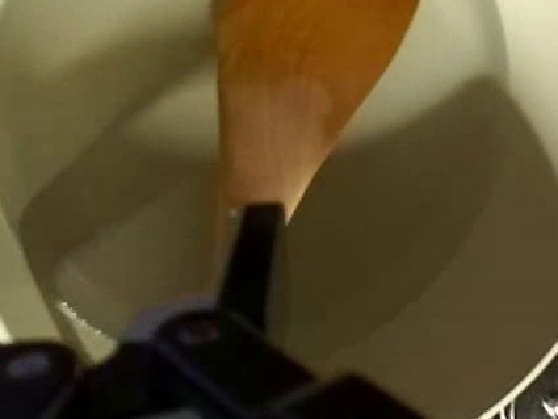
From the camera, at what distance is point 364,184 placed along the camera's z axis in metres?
0.434

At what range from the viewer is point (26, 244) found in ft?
1.221

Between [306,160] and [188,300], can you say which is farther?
[188,300]

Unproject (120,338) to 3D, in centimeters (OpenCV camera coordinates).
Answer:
(-6.1, 5.0, 39.0)

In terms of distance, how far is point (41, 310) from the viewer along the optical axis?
1.128ft

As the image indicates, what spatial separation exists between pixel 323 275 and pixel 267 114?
9.2cm

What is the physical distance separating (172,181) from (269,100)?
5.9cm

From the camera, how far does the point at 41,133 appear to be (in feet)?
1.241

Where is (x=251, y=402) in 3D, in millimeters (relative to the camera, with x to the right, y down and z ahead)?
(-3, 20, 104)

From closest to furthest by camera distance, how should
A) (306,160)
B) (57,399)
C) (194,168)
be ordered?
(57,399) → (306,160) → (194,168)

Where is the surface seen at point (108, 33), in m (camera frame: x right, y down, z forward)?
(-0.067, -0.070, 0.386)

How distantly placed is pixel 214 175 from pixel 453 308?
117 mm

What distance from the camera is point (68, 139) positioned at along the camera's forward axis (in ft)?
1.263

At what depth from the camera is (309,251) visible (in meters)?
0.435

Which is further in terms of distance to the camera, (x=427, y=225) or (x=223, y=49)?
(x=427, y=225)

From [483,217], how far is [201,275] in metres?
0.126

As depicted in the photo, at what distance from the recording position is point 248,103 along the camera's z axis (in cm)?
37.5

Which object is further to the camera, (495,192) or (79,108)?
(495,192)

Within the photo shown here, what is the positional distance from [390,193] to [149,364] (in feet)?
1.072

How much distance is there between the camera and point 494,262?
1.344 feet

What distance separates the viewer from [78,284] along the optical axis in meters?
0.388

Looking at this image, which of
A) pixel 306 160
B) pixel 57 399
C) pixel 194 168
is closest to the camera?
pixel 57 399

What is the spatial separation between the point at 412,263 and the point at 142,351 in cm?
32.4
